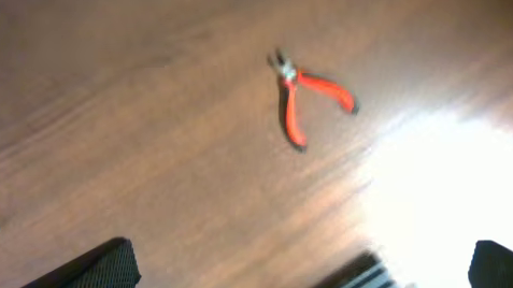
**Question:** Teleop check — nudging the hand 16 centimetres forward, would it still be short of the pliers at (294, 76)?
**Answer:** Yes

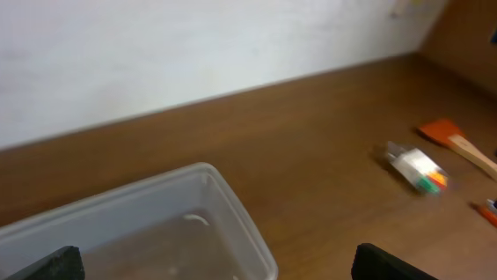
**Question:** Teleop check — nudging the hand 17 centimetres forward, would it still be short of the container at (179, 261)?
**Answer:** Yes

